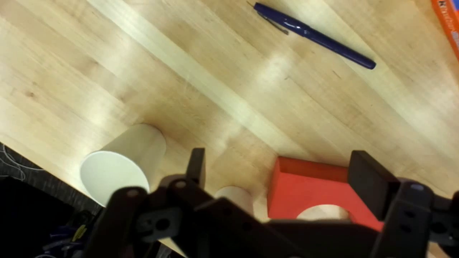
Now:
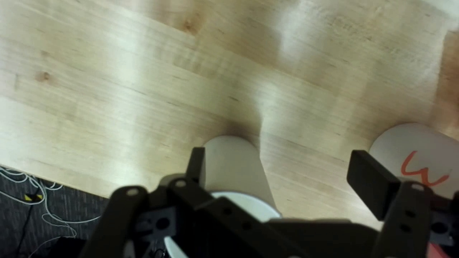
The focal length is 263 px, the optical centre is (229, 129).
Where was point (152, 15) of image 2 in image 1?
[102, 85]
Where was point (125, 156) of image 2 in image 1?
[68, 152]
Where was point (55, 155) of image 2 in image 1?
[23, 138]
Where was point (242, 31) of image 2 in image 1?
[151, 109]
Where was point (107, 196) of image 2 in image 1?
[50, 172]
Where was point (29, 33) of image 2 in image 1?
[28, 70]
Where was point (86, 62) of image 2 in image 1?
[58, 95]
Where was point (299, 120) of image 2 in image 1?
[176, 164]
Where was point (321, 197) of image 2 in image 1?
hidden
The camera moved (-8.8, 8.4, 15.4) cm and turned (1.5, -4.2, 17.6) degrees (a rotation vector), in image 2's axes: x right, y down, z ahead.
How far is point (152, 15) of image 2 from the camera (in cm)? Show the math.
Match in image 1: (102, 85)
Lens distortion: small
With the camera's turn undone = (102, 85) rotated by (-1.5, 4.2, -17.6) degrees = (119, 129)
Parallax in y = 129 - 15 = 114 px
Pixels from centre = 129 - 129 = 0 px
Depth = (focal length × move down - pixels from centre × move ahead) / parallax = (263 × 8.4 - 0 × 15.4) / 114 = (2209.2 - 0) / 114 = 2209.2 / 114 = 19.4 cm
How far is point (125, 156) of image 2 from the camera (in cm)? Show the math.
Match in image 1: (68, 152)
Lens distortion: small
With the camera's turn undone = (68, 152) rotated by (-1.5, 4.2, -17.6) degrees = (107, 201)
Parallax in y = 201 - 156 = 45 px
Pixels from centre = 201 - 129 = 72 px
Depth = (focal length × move down - pixels from centre × move ahead) / parallax = (263 × 8.4 - 72 × 15.4) / 45 = (2209.2 - 1108.8) / 45 = 1100.4 / 45 = 24.5 cm
